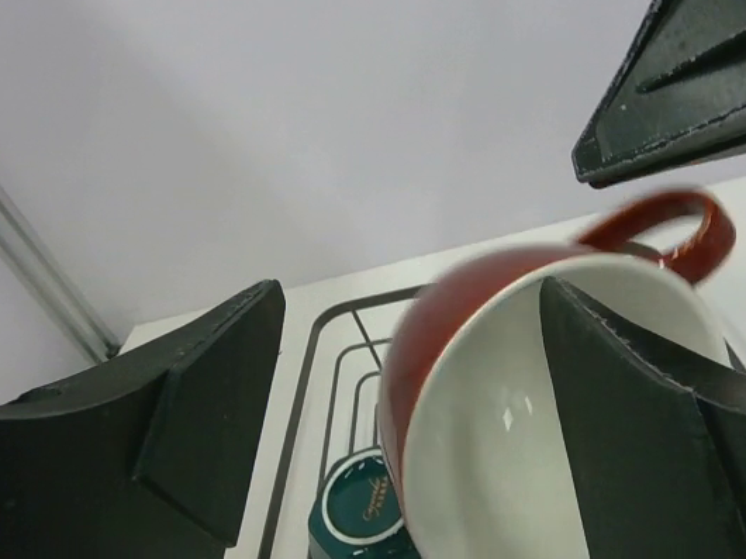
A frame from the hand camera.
After rotating the image 180 degrees, would the red cup at x=475, y=452 be shown lower than the red handle at x=694, y=259? no
If this photo were mirrored left-to-right, would the red handle at x=694, y=259 then appear to the left of the red cup at x=475, y=452? yes
Trimming the image from the bottom edge upward, which of the red handle at x=694, y=259 or the red cup at x=475, y=452 stays visible longer? the red handle
A gripper sweeps horizontally across the image from the right edge to the left edge. Which does it pass first, the red handle at x=694, y=259 or the red cup at x=475, y=452? the red handle
